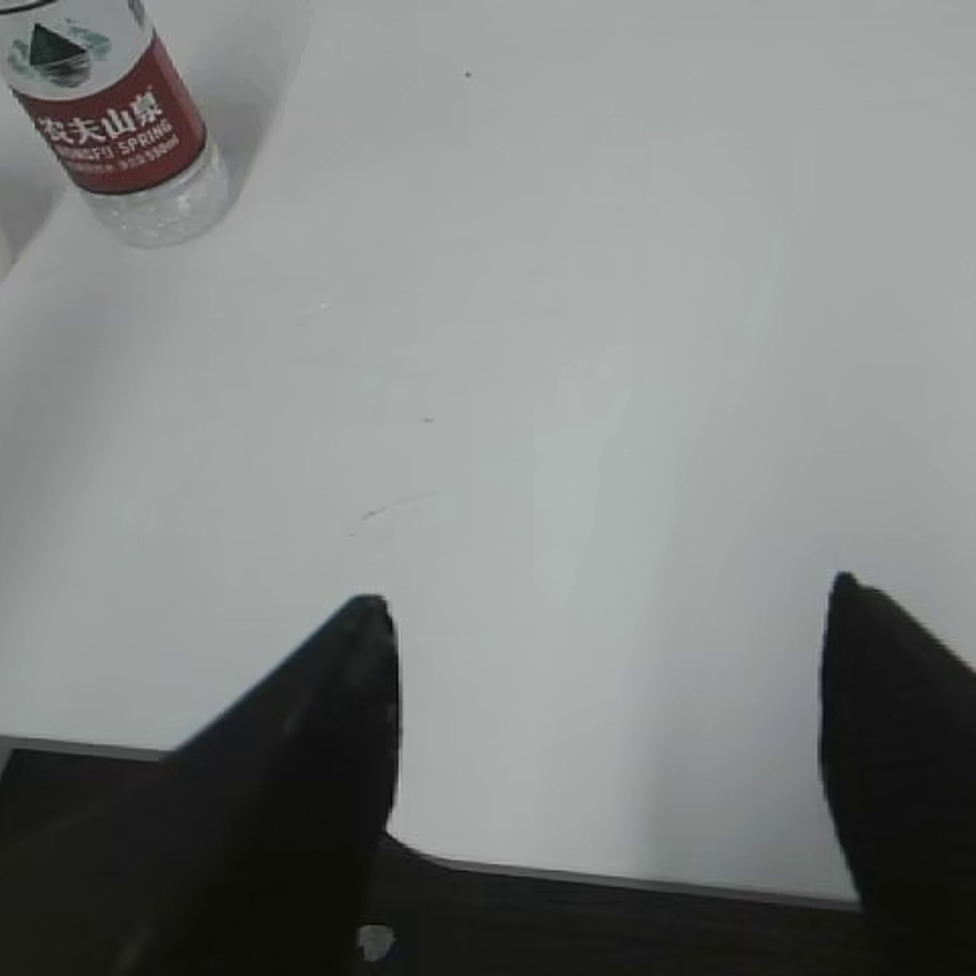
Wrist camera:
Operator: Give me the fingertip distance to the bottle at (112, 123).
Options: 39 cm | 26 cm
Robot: 39 cm
